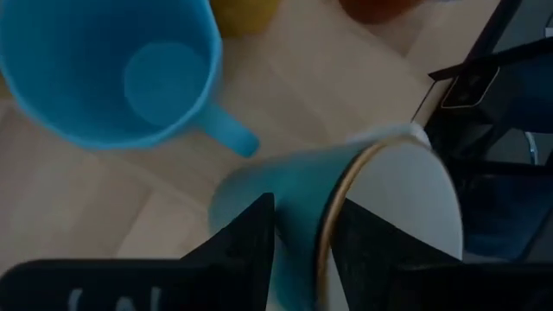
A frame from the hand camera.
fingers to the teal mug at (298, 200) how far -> ~0.017 meters
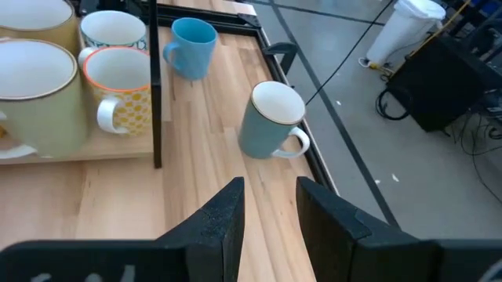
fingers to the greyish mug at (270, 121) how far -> ~0.283 meters
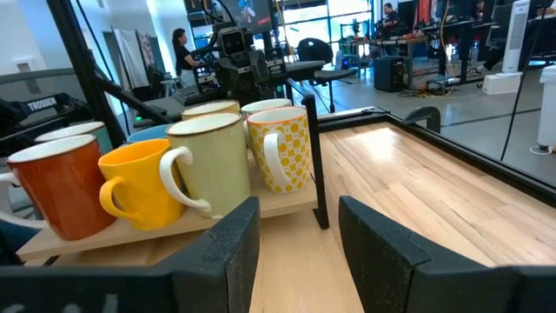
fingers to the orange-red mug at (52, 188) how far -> ~0.349 meters
